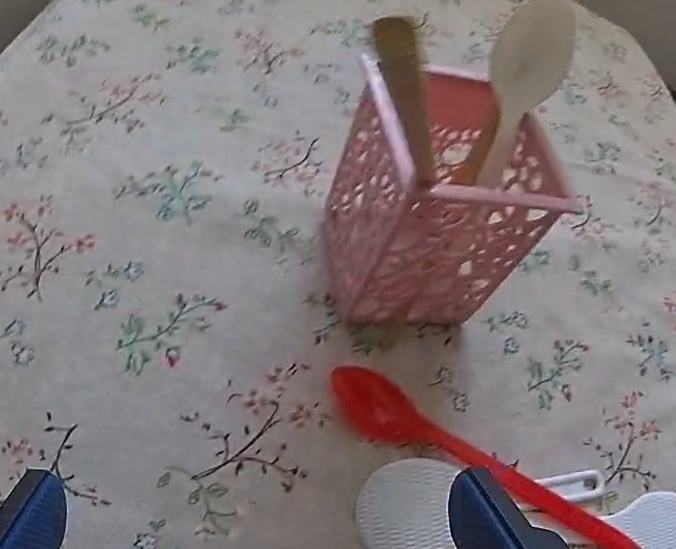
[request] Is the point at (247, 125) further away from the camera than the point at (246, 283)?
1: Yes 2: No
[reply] 1
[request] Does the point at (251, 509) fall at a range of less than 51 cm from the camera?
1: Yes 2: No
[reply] 1
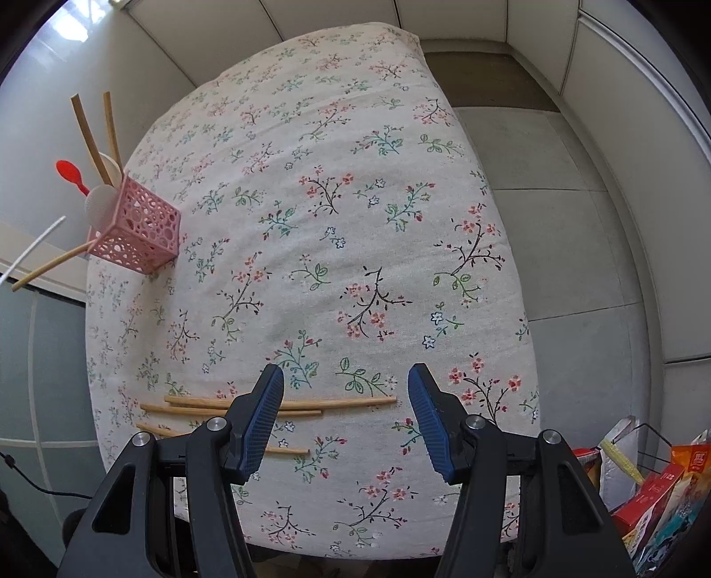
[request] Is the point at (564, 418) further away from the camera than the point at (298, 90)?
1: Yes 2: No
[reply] 1
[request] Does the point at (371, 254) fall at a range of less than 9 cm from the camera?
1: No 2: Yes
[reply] 1
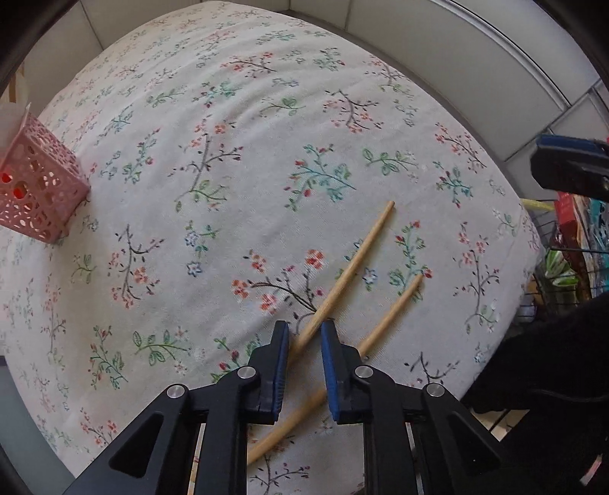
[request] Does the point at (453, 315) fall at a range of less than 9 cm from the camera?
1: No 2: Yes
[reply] 1
